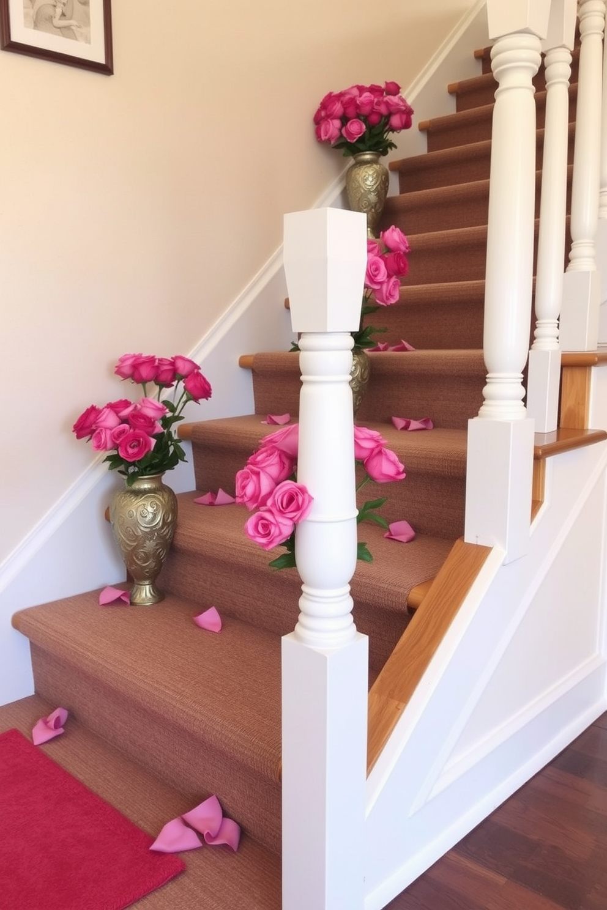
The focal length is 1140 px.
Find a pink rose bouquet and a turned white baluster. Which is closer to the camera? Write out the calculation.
Pink rose bouquet: pixel (294, 496), depth: about 161.1 cm
Turned white baluster: pixel (511, 227), depth: about 195.5 cm
Comparison: 161.1 < 195.5
Closer: pink rose bouquet
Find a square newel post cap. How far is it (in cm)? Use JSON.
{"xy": [325, 268], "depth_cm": 155.8}
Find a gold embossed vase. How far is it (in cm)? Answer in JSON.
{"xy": [144, 532], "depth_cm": 241.5}
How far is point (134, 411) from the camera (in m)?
2.361
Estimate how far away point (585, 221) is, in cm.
230.4
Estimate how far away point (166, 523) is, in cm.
244.2
